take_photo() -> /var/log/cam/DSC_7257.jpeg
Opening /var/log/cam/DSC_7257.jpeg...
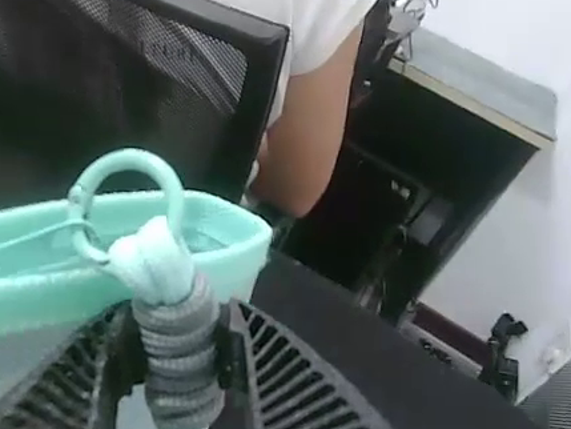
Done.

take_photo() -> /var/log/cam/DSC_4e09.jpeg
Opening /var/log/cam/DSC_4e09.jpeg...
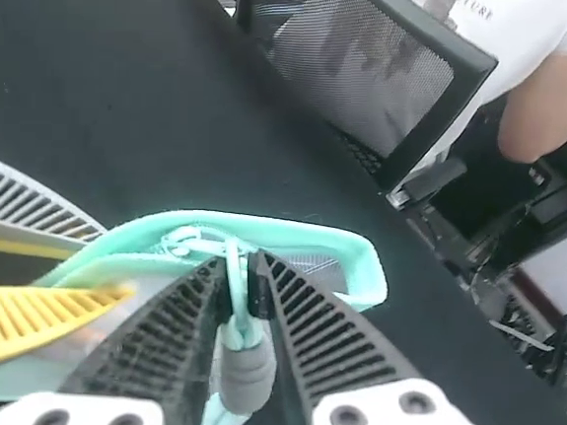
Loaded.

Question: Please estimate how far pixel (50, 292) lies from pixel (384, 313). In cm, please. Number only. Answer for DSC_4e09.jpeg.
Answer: 36.3

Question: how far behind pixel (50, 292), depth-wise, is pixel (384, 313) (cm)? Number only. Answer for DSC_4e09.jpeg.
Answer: 31.0

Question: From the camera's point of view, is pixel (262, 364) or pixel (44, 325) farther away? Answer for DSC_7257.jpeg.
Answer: pixel (44, 325)

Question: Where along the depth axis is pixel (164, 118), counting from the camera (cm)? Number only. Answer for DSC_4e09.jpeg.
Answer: 48.8

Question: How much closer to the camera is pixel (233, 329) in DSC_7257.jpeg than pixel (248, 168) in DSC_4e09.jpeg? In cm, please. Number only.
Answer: 37.8

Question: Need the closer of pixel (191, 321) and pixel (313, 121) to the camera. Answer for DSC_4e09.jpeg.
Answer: pixel (191, 321)

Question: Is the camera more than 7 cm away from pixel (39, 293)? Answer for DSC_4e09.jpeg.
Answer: yes

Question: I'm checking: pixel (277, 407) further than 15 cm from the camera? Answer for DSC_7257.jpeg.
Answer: no

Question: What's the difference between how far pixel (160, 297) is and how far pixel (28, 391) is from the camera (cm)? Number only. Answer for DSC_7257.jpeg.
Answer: 2.5

